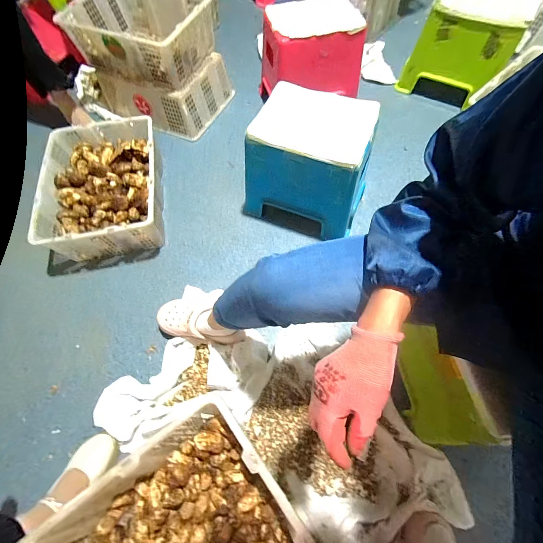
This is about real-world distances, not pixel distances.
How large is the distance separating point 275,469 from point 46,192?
1.03 metres

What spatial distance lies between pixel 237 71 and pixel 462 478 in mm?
1676

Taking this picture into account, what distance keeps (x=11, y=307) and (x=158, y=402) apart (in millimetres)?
567

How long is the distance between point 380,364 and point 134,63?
1214mm

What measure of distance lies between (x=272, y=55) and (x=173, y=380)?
1139mm

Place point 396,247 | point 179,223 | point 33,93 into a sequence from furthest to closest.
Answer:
point 33,93 > point 179,223 > point 396,247

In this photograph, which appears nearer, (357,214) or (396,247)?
(396,247)

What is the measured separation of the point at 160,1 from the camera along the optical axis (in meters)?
1.03

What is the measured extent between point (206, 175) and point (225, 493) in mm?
946

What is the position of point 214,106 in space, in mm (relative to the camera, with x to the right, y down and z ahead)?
(-232, -668, 1137)

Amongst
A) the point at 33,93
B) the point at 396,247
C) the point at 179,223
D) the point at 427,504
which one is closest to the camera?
the point at 396,247

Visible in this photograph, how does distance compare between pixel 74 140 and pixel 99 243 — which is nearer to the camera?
pixel 99 243

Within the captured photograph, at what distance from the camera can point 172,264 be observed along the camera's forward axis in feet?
2.94

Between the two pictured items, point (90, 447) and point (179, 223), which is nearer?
point (90, 447)

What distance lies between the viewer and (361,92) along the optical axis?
1.26 metres

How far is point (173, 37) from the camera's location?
0.89 metres

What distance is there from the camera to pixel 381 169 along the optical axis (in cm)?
102.9

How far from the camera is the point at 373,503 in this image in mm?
620

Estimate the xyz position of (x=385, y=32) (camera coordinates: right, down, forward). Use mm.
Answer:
(544, -1139, 1336)

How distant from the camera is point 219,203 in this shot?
1.00 meters

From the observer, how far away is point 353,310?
383 mm

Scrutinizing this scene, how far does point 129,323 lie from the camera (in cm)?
82.7

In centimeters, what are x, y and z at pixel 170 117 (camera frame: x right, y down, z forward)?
(-38.7, -59.2, 107.6)
